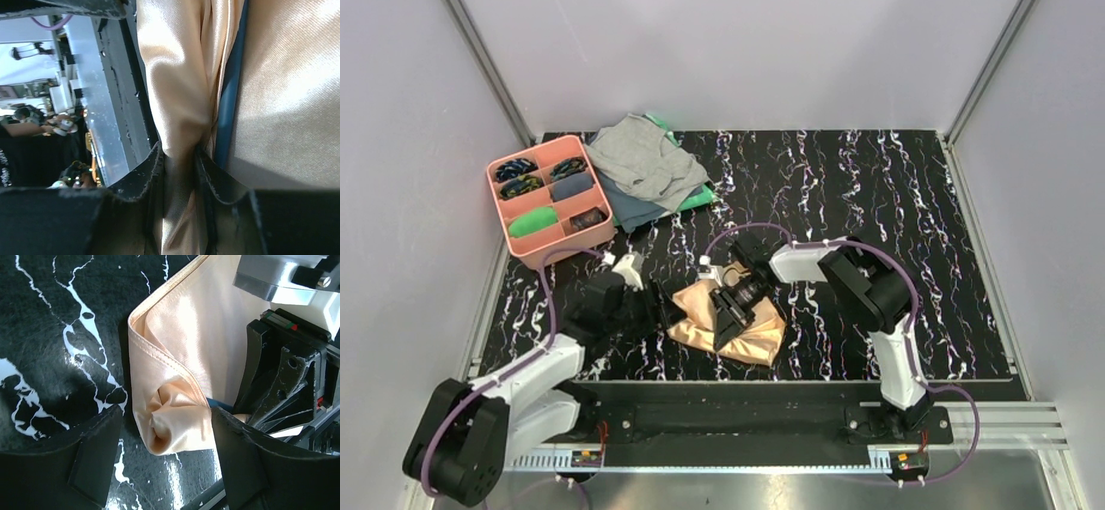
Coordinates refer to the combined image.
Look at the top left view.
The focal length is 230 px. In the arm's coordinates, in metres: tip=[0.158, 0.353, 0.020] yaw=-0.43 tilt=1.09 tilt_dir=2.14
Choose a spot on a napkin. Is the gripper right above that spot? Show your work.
Napkin: at (178, 127)
Going straight down, the gripper lands at: (199, 142)
Gap right in the image: about 0.024 m (as if seen from straight overhead; perspective puts the point's pixel left of the landing spot)
Gap up in the image: about 0.026 m
Image right, in the arm's axes = (cos(yaw), sin(yaw)) = (cos(-0.43), sin(-0.43)) = (0.909, -0.417)
Image up, in the arm's axes = (-sin(yaw), cos(yaw)) = (0.417, 0.909)
Move = gap right * image right + gap up * image up = 0.024 * (0.909, -0.417) + 0.026 * (0.417, 0.909) = (0.033, 0.014) m
Goal = tip + move = (0.158, 0.353) + (0.033, 0.014) = (0.191, 0.367) m
Distance to move = sqrt(0.033^2 + 0.014^2) = 0.036 m
Lined up (within 0.02 m)? 0.036 >= 0.02, so no
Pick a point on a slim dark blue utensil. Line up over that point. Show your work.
Slim dark blue utensil: at (231, 98)
Going straight down, the gripper lands at: (199, 142)
Gap right in the image: about 0.034 m
Gap up in the image: about 0.040 m
Image right, in the arm's axes = (cos(yaw), sin(yaw)) = (cos(-0.43), sin(-0.43)) = (0.909, -0.417)
Image up, in the arm's axes = (-sin(yaw), cos(yaw)) = (0.417, 0.909)
Move = gap right * image right + gap up * image up = 0.034 * (0.909, -0.417) + 0.040 * (0.417, 0.909) = (0.048, 0.022) m
Goal = tip + move = (0.158, 0.353) + (0.048, 0.022) = (0.206, 0.375) m
Distance to move = sqrt(0.048^2 + 0.022^2) = 0.053 m
Lined up before the move (within 0.02 m)? 0.053 >= 0.02, so no
